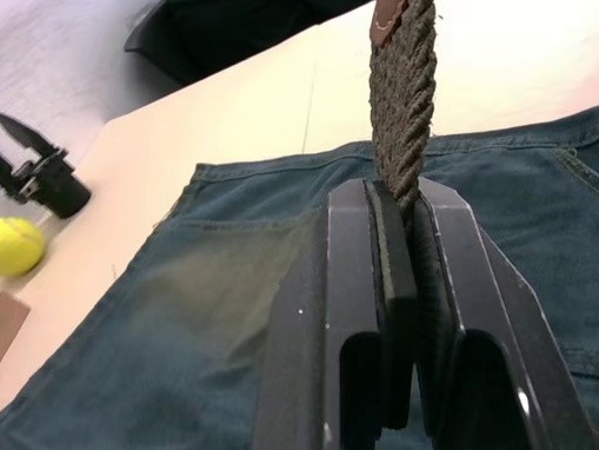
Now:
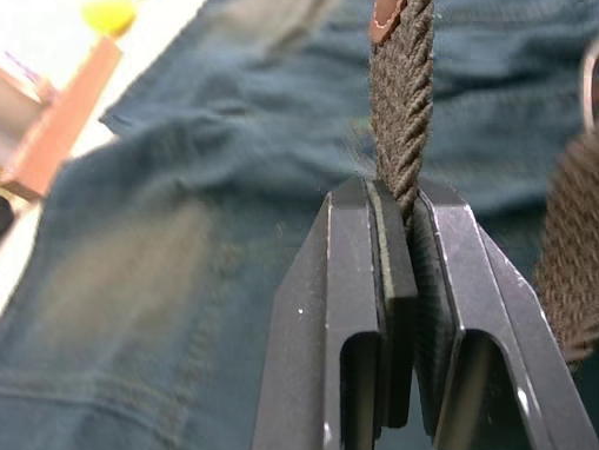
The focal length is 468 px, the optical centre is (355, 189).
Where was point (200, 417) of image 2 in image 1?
out of view
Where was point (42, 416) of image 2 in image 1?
out of view
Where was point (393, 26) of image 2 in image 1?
on the gripper
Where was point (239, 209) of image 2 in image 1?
out of view
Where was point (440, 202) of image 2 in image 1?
on the gripper
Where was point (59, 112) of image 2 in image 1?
out of view
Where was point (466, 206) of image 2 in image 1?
on the gripper
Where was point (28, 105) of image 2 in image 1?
out of view
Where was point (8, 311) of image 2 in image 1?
out of view
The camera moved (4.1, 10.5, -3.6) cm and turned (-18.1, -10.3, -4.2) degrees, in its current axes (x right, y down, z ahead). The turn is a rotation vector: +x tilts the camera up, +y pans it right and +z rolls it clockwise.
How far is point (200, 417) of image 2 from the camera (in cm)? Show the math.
In image 1: out of view, so can't triangulate
Estimated depth ≈ 21.8 cm
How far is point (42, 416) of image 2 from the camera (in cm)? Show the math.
In image 1: out of view, so can't triangulate
Estimated depth ≈ 27.8 cm
